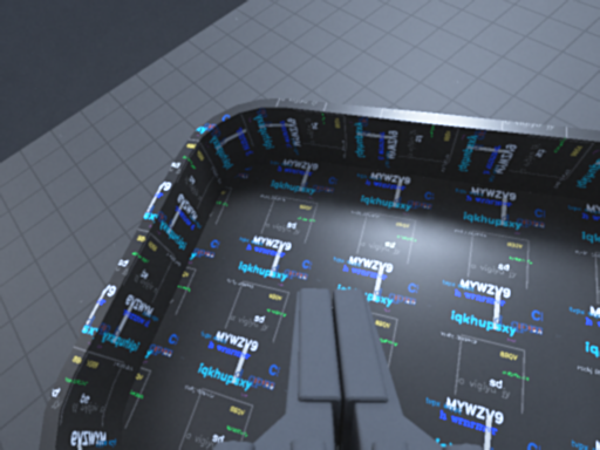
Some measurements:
(1) 45cm — is the bin at (381, 220) closer than that to the camera? Answer yes or no.
Solution: yes
(2) Let me know the depth of pixel (34, 284). (in cm)
Solution: 28cm
(3) What's the camera's distance to pixel (1, 271) in cm?
Solution: 29cm
(4) Is pixel (485, 311) nearer the camera than pixel (468, 88), or is it the reverse?
Solution: pixel (485, 311)
(5) Check whether the distance from the camera to pixel (283, 396) exceeds 30cm. Answer yes or no.
Solution: no
(6) what depth is pixel (593, 312) at
(in cm)
Solution: 21cm
(7) The bin at (381, 220) and pixel (468, 88): distance in cm?
Solution: 14cm
